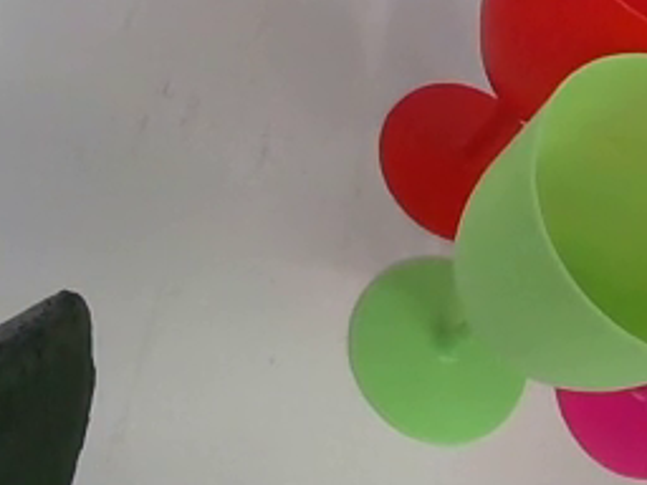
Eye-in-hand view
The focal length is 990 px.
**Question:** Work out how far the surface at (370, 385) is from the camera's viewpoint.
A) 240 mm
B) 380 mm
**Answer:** B) 380 mm

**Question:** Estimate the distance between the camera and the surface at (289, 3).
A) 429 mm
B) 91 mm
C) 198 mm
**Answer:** A) 429 mm

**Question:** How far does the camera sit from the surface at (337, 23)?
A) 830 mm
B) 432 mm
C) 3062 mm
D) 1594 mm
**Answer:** B) 432 mm

